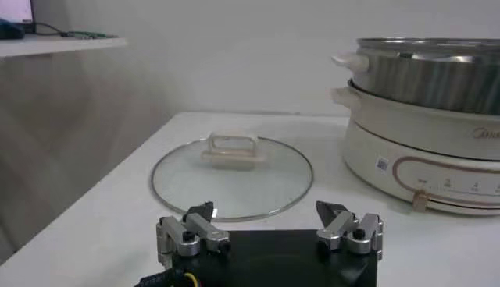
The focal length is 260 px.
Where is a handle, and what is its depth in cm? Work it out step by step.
Pixel: (353, 61)
Edges: (334, 62), (368, 62)
Span in the image = 368 - 334 = 34 px
Physical span: about 4.9 cm
Depth = focal length * physical span / span in the image = 260 * 4.9 / 34 = 37.5 cm
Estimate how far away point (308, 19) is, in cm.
66.2
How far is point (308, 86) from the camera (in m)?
0.732
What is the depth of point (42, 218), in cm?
104.6
